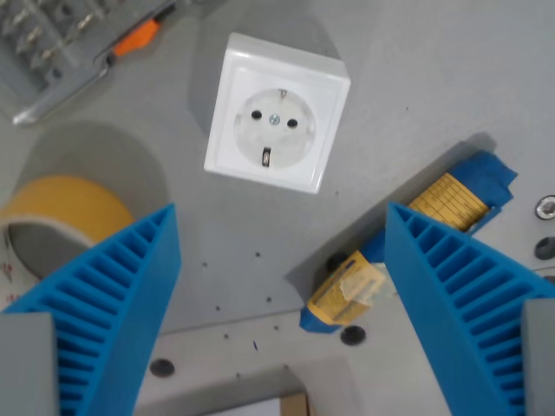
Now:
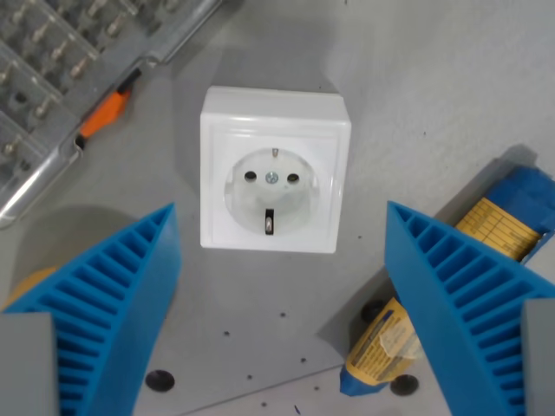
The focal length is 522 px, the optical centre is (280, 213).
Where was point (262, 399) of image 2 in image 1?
[225, 331]
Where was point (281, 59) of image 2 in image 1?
[297, 20]
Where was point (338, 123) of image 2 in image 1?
[340, 79]
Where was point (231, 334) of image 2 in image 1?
[209, 266]
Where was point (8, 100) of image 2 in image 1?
[55, 8]
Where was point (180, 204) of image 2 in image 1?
[186, 136]
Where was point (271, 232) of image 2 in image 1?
[267, 165]
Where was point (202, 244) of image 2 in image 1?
[206, 168]
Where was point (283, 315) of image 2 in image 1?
[257, 254]
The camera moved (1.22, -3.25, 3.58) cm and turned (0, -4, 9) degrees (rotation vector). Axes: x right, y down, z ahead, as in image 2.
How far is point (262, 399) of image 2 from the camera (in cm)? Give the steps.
Same point in image 1: (225, 331)
Lens distortion: small
Without the rotation = (225, 331) rotated by (0, 4, -9) degrees = (281, 335)
Shift in y = 335 - 399 = -64 px
Pixels from centre = 335 - 213 = 122 px
Depth = (focal length * move down - pixels from centre * move ahead) / shift = (522 * (-3.25) - 122 * 3.58) / (-64) = (-1696.5 - 436.76) / (-64) = -2133.26 / (-64) = 33.3 cm
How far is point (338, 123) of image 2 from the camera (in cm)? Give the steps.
Same point in image 1: (340, 79)
Lens distortion: small
Without the rotation = (340, 79) rotated by (0, 4, -9) degrees = (355, 67)
Shift in y = 67 - 123 = -56 px
Pixels from centre = 67 - 213 = -146 px
Depth = (focal length * move down - pixels from centre * move ahead) / shift = (522 * (-3.25) - (-146) * 3.58) / (-56) = (-1696.5 - (-522.68)) / (-56) = -1173.82 / (-56) = 21.0 cm
